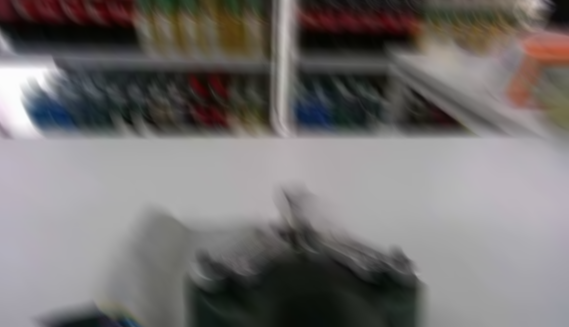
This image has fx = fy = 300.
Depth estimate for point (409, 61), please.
I'd estimate 77.9 cm.
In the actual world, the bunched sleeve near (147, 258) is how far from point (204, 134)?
Straight line: 19.0 cm.
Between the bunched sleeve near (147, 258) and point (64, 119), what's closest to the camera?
The nearer one is the bunched sleeve near (147, 258).
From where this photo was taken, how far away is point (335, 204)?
Its depth is about 25.7 cm.
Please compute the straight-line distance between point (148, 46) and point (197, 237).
It comes to 99.1 cm.
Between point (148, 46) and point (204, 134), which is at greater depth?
I'd go with point (148, 46).
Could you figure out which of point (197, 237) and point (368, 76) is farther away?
Point (368, 76), it's more distant.
